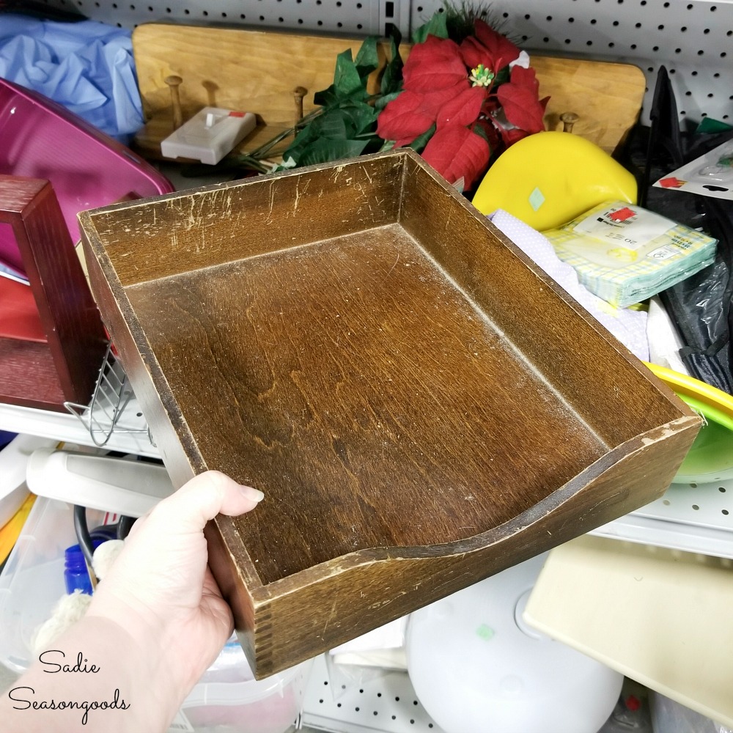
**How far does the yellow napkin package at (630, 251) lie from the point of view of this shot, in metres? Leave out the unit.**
0.988

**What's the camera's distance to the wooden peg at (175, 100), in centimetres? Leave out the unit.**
120.9

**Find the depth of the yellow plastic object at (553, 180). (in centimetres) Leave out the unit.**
108.3

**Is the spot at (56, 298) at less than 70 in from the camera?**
Yes

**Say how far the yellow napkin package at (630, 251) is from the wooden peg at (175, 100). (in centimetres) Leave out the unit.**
58.4

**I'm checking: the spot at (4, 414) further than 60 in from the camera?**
No

